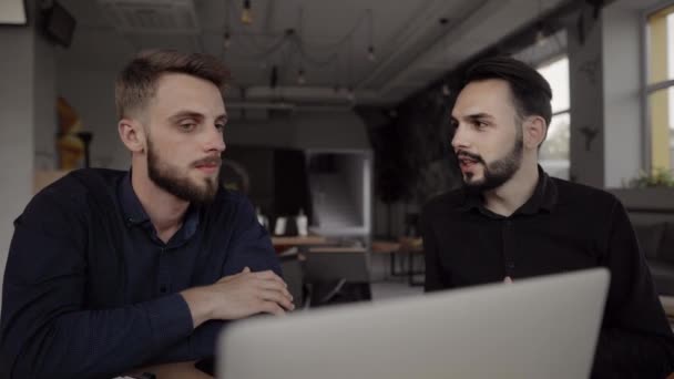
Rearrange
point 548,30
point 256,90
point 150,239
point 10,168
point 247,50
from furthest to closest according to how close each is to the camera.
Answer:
point 256,90 → point 247,50 → point 548,30 → point 10,168 → point 150,239

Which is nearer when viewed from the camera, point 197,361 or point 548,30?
point 197,361

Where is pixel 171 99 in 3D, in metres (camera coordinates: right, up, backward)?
(-0.44, 0.24, -1.33)

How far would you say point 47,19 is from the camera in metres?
4.61

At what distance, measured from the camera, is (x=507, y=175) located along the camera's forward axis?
137cm

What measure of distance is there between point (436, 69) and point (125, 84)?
6.97 metres

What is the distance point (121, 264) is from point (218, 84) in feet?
1.82

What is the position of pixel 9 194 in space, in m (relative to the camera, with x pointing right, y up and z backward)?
(-2.87, -0.04, -4.35)

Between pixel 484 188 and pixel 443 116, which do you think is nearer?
pixel 484 188

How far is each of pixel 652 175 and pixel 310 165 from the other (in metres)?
10.1

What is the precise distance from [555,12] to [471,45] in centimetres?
111

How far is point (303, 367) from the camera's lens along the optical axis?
385 millimetres

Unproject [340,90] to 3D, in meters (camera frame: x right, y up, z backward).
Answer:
(0.08, 2.02, -10.12)

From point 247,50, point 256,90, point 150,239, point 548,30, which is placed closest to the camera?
point 150,239

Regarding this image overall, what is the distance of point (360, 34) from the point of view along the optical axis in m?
6.85

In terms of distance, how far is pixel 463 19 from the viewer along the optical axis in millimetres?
6125

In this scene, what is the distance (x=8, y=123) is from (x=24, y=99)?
0.26 metres

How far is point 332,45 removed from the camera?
7.37m

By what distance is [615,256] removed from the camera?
1276mm

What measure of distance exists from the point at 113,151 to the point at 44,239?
765 centimetres

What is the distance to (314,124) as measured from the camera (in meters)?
12.1

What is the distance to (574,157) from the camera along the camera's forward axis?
5.59 meters
